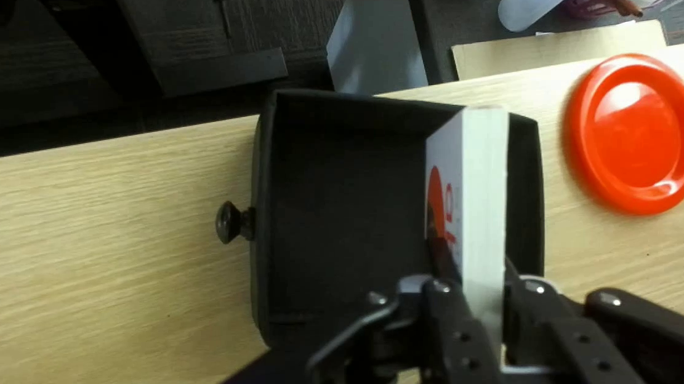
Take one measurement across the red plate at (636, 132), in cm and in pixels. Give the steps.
Real size ≈ 13.3 cm
Edge pixels: (632, 54), (632, 215)
Size in the image = 215 - 54 = 161 px
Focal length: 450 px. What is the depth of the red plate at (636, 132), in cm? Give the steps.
Distance from the camera = focal length · real size / size in the image = 450 · 13.3 / 161 = 37.2 cm
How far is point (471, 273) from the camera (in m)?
0.137
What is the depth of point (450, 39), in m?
0.589
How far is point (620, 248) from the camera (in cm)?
36.8
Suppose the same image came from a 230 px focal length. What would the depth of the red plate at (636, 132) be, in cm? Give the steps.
Distance from the camera = focal length · real size / size in the image = 230 · 13.3 / 161 = 19.0 cm
